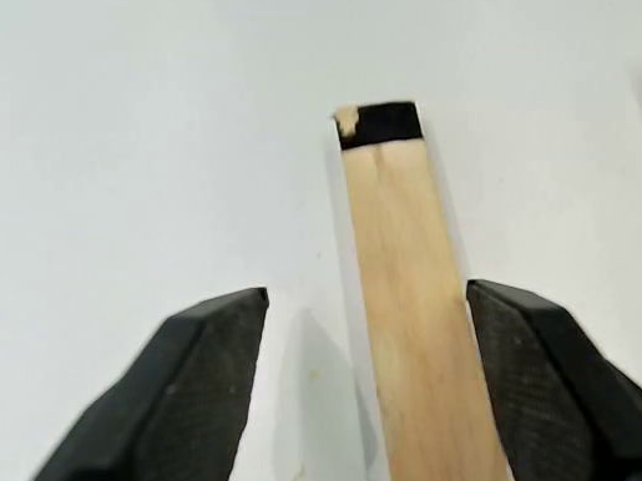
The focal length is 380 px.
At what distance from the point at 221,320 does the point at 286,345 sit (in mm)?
47

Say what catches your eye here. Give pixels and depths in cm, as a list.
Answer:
- crossbar [408,337]: 10.0 cm

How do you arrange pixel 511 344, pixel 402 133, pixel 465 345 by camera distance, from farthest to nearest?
1. pixel 402 133
2. pixel 465 345
3. pixel 511 344

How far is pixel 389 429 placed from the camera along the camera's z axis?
9.0 centimetres

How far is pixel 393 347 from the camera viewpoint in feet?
0.325

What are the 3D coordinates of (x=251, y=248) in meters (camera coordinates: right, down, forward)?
(-0.024, 0.003, 0.134)

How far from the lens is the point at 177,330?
2.74 inches

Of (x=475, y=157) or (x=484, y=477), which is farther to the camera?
(x=475, y=157)

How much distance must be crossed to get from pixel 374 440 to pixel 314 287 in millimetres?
51

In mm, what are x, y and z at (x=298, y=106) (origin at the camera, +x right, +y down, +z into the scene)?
(-8, -52, 157)

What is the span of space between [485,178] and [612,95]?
0.062m

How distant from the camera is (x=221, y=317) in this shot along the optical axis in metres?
0.076

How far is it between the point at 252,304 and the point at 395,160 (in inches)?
2.62

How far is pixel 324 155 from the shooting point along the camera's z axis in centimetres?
14.6

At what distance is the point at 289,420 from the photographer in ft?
0.357

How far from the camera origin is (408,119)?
0.426ft

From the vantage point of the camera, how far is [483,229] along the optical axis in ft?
0.409

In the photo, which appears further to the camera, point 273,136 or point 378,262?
point 273,136
